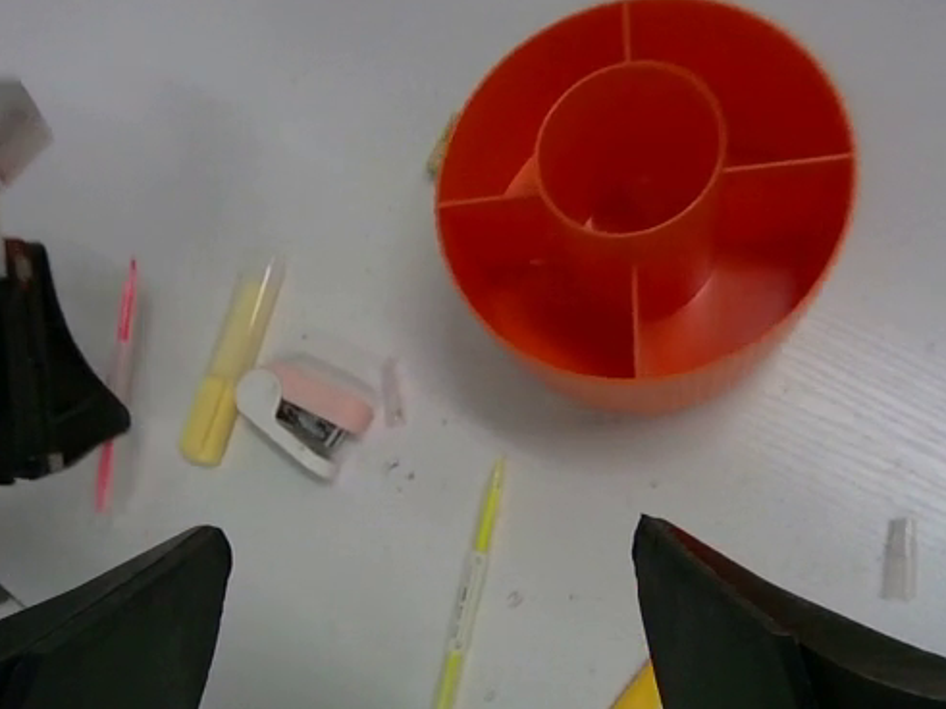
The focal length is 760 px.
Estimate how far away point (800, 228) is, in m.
0.293
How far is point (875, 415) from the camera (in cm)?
32.7
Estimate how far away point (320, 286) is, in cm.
41.1
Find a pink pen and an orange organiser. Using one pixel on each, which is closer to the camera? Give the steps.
Pink pen: pixel (103, 482), depth ≈ 42.8 cm
Orange organiser: pixel (648, 185), depth ≈ 29.9 cm
Comparison: 29.9 < 42.8
Closer to the camera: orange organiser
